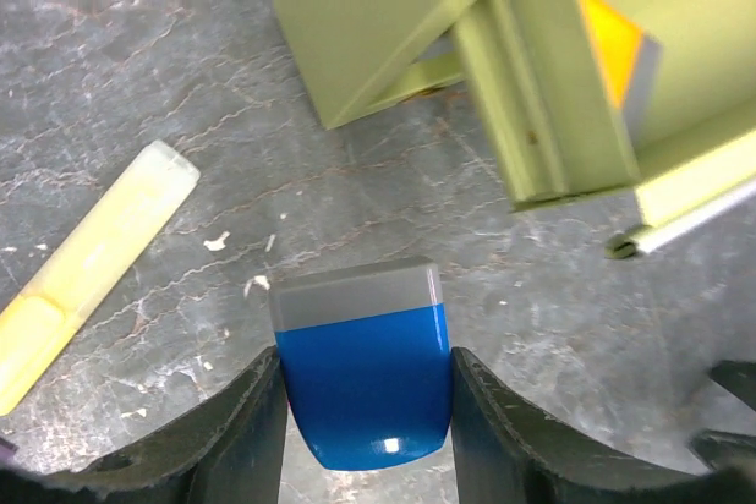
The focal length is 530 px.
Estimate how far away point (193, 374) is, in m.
0.222
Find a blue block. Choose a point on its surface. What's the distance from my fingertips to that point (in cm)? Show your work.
Where the fingertips would meet: pixel (370, 361), depth ≈ 14.9 cm
Blue block: pixel (356, 317), depth ≈ 13.1 cm
Forward = object depth − fingertip depth = 13.1 − 14.9 = -1.8 cm
Right of the fingertips ≈ -0.3 cm
Down from the fingertips ≈ -1.3 cm
Total distance = √(forward² + right² + down²) = √((-1.8)² + (-0.3)² + (-1.3)²) = 2.2 cm
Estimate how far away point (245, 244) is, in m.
0.228
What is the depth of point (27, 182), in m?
0.200
